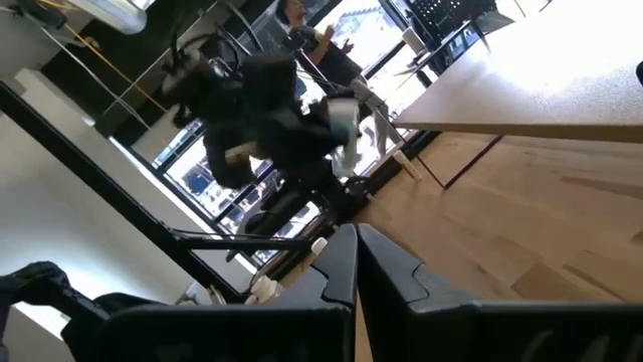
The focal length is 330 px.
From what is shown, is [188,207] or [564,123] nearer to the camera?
[564,123]

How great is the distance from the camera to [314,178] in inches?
29.40

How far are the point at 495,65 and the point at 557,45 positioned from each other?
75mm

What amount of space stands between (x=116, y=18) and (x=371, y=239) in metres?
2.474

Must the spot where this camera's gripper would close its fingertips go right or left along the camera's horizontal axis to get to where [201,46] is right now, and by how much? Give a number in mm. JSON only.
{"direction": "left", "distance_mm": 150}

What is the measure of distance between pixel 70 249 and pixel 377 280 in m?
2.985

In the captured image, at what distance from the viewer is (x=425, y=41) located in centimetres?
244.4

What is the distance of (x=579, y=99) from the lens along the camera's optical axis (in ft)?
0.646

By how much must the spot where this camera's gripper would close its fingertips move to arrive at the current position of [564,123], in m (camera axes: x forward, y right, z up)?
(0.079, 0.127, 0.053)

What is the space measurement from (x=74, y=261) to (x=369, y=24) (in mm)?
3172

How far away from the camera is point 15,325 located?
1.798 m

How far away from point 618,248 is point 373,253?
0.975 ft

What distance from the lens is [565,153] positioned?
1.300ft

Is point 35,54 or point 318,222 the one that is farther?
point 35,54

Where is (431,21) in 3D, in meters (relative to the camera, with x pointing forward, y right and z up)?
(2.286, 0.728, 1.132)

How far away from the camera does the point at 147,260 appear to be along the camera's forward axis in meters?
2.755

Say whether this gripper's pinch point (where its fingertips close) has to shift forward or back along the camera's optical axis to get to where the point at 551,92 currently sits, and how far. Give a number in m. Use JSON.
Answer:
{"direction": "forward", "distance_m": 0.118}

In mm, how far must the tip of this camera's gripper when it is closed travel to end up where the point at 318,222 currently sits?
707

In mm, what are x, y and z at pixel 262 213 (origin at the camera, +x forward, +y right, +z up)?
(1140, -231, -112)

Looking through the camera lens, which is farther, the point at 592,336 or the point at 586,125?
the point at 586,125

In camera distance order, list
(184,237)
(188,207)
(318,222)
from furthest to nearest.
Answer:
(188,207) → (318,222) → (184,237)

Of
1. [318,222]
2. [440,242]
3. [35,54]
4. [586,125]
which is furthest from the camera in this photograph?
[35,54]

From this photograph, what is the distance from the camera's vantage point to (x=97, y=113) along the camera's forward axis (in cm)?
282.2

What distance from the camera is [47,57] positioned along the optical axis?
8.404 feet

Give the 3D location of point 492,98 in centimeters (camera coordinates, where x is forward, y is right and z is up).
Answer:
(29.5, 15.0, 7.6)

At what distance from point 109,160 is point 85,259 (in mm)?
871

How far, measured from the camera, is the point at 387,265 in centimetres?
7.4
